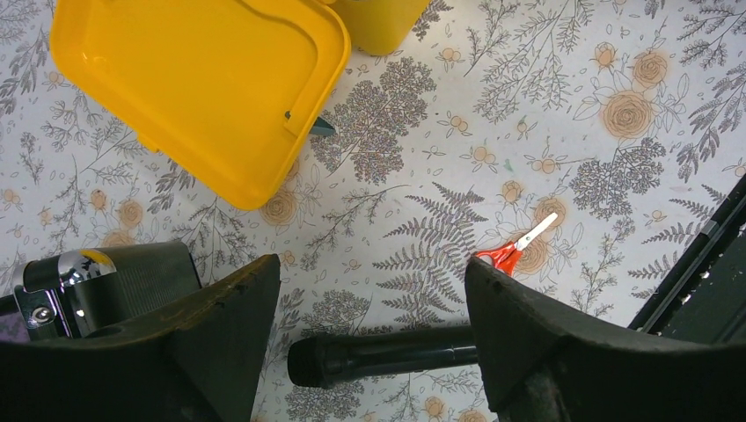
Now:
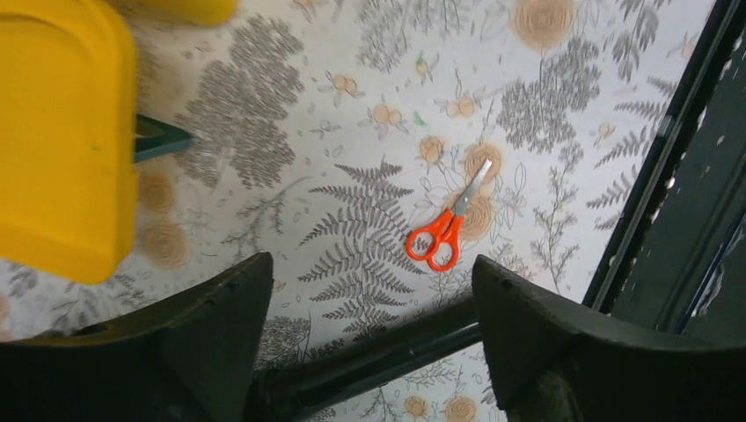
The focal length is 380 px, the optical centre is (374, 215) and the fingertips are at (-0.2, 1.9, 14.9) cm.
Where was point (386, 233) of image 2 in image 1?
[455, 247]
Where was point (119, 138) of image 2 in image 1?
[311, 113]
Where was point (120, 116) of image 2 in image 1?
[319, 99]
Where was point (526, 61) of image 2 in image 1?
[605, 144]
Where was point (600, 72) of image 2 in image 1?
[663, 169]
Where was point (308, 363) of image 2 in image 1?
[357, 337]
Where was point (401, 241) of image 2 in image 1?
[465, 257]
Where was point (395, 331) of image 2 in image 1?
[437, 331]
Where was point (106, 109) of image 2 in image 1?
[312, 92]
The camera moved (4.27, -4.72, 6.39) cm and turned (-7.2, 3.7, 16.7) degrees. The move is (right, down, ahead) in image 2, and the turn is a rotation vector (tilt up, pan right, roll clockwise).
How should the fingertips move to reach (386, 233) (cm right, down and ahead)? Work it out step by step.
Same point in image 1: (455, 247)
Lens distortion: small
Without the rotation = (455, 247) rotated by (7.2, -3.7, -16.7) degrees = (429, 179)
Parallax in y = 179 - 233 = -54 px
Pixels from centre = 179 - 215 = -36 px
Depth = (focal length * move down - pixels from centre * move ahead) / parallax = (380 * (-4.72) - (-36) * 6.39) / (-54) = (-1793.6 - (-230.04)) / (-54) = -1563.56 / (-54) = 29.0 cm
Right of the camera = (x - centre x) * depth / focal length = (386 - 374) * 29.0 / 380 = 0.9 cm
Down from the camera = (y - centre y) * depth / focal length = (233 - 215) * 29.0 / 380 = 1.4 cm
Offset = (right, down, depth) - fingertips = (0.9, 1.4, 29.0) - (-0.2, 1.9, 14.9) = (1.1, -0.5, 14.1) cm
Between the fingers? no
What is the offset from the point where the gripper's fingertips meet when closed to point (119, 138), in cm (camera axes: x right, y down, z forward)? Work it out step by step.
Same point in image 1: (311, 113)
Lens distortion: small
Without the rotation = (311, 113) rotated by (7.2, -3.7, -16.7) degrees = (247, 86)
Parallax in x = 247 - 119 = 128 px
Pixels from centre = 247 - 374 = -127 px
Depth = (focal length * move right - pixels from centre * move ahead) / parallax = (380 * 4.27 - (-127) * 6.39) / 128 = (1622.6 - (-811.53)) / 128 = 2434.13 / 128 = 19.0 cm
Right of the camera ~ -13.0 cm
Down from the camera ~ -3.9 cm
Offset = (right, down, depth) - fingertips = (-13.0, -3.9, 19.0) - (-0.2, 1.9, 14.9) = (-12.8, -5.8, 4.1) cm
Between the fingers? no
